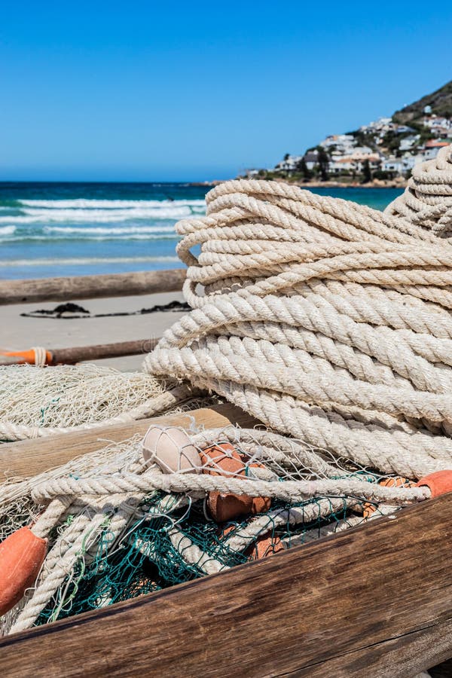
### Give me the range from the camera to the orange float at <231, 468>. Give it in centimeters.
191.8 cm

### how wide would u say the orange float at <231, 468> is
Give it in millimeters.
123 mm

